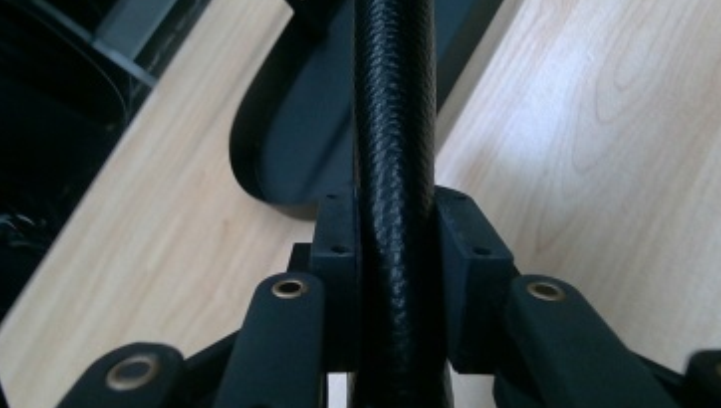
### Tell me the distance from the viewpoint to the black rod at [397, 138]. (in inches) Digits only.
3.9

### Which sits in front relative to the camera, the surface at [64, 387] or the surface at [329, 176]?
surface at [329, 176]

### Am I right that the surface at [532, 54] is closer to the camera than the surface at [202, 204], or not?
Yes.

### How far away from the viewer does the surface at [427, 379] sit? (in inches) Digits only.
3.3

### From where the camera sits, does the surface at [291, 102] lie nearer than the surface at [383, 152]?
No.

